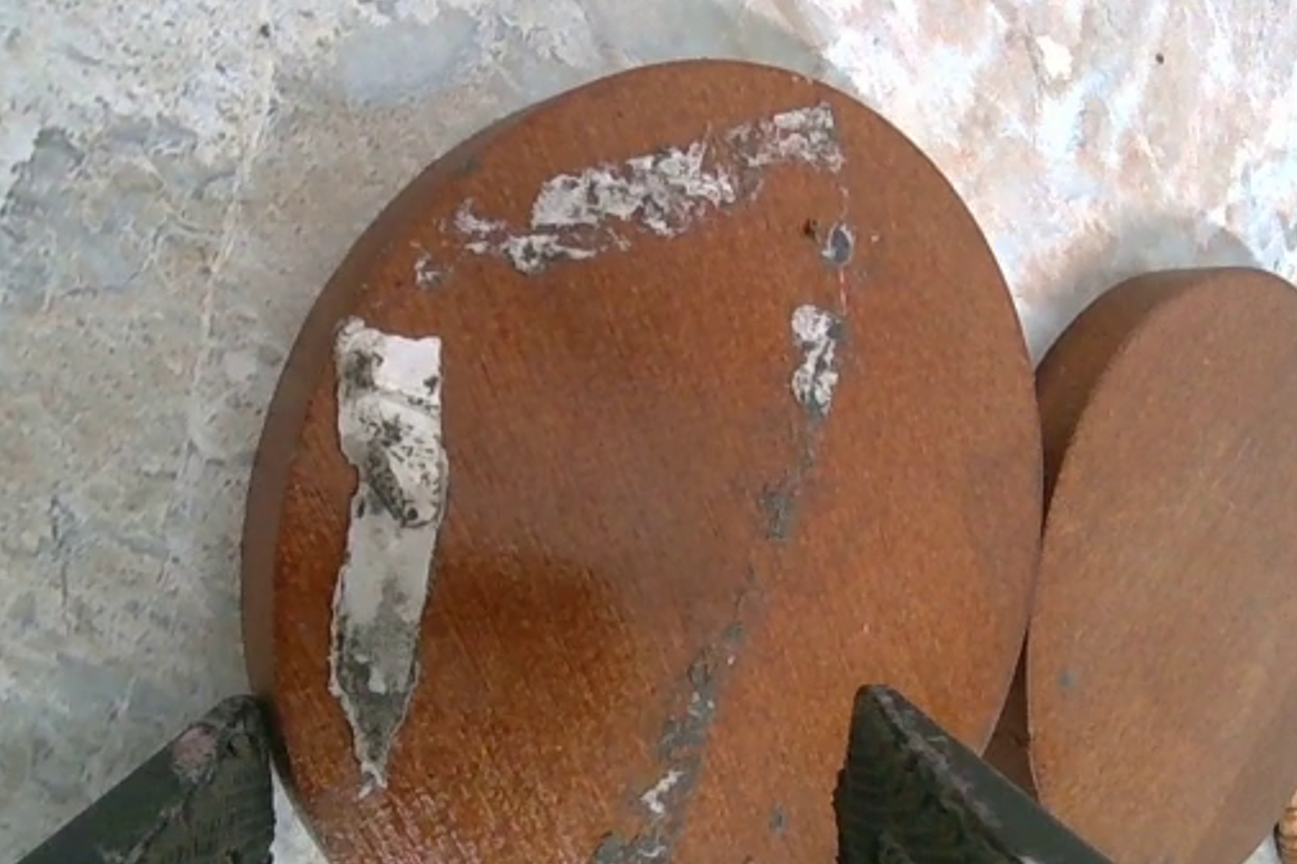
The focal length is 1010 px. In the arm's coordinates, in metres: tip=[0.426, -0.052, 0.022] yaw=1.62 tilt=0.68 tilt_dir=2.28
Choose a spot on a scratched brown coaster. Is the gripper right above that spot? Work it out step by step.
Scratched brown coaster: pixel (647, 524)
Going straight down, the gripper lands at: (530, 730)
Error right in the image ≈ 0.015 m
Error up in the image ≈ 0.018 m
Image right, in the arm's axes = (cos(yaw), sin(yaw)) = (cos(1.62), sin(1.62)) = (-0.049, 0.999)
Image up, in the arm's axes = (-sin(yaw), cos(yaw)) = (-0.999, -0.049)
Move = error right × image right + error up × image up = 0.015 × (-0.049, 0.999) + 0.018 × (-0.999, -0.049) = (-0.019, 0.014) m
New position = tip + move = (0.426, -0.052) + (-0.019, 0.014) = (0.407, -0.038) m
Distance to move = √((-0.019)² + 0.014²) = 0.024 m
Lined up (within 0.02 m)? 0.024 ≥ 0.02, so no
